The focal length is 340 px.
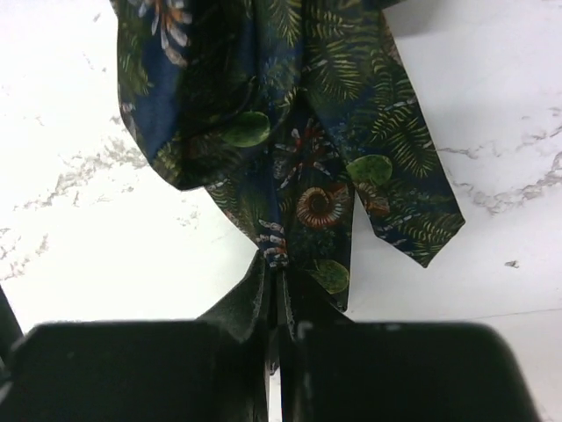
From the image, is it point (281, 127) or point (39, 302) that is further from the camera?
point (39, 302)

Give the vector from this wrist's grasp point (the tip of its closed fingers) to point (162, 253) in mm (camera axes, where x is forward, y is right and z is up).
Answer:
(5, -51, 2)

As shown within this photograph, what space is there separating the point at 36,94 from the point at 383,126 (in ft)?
0.435

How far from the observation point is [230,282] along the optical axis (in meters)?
0.158

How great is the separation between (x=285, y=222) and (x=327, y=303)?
4.3 cm

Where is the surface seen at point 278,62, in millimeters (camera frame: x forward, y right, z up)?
(100, 0, 43)

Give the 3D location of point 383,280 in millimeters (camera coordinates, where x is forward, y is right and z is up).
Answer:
(157, 48, -31)

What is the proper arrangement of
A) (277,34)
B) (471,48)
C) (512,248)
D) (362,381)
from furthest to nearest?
(512,248)
(471,48)
(277,34)
(362,381)

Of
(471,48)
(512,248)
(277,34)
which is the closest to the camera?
(277,34)

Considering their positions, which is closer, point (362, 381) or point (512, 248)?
point (362, 381)

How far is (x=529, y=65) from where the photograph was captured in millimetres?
126

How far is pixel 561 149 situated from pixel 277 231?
0.119 meters

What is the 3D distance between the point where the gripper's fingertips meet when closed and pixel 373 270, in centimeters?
4.5

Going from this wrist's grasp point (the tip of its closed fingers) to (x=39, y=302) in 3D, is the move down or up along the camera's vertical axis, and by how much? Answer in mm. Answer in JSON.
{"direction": "down", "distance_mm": 23}

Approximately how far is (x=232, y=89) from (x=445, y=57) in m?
0.083

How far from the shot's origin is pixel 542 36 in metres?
0.123

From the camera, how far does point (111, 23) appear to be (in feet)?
0.408

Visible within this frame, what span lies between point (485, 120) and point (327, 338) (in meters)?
0.134

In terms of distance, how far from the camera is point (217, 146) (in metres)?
0.100

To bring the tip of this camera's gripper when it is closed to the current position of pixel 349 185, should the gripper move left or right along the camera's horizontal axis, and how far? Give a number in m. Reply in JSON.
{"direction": "right", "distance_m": 0.029}

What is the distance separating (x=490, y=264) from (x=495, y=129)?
0.060m

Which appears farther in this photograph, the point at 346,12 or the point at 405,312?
the point at 405,312

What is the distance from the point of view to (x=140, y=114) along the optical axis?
8.7 centimetres

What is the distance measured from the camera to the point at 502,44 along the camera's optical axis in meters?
0.124

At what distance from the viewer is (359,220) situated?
14.7 cm

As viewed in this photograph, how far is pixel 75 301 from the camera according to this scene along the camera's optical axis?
164 mm

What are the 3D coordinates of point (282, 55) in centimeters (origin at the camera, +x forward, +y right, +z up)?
(9.9, 0.1, 4.5)
